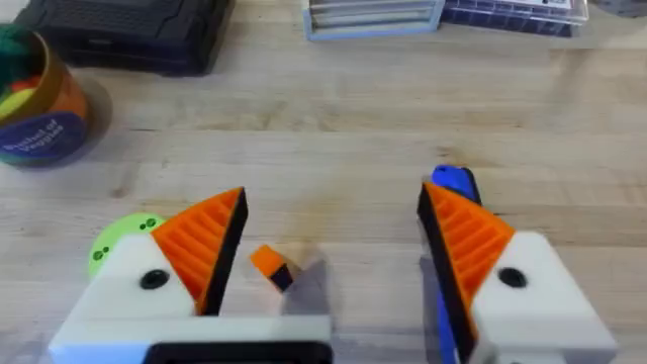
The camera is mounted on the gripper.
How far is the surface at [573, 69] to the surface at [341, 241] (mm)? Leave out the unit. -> 386
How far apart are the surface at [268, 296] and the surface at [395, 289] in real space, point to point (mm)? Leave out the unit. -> 128
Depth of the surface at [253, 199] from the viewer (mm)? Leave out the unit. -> 415
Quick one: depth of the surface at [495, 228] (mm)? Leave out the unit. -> 145
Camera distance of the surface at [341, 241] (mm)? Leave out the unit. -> 395
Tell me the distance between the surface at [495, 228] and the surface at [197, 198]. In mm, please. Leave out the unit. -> 344
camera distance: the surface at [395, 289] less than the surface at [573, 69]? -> yes
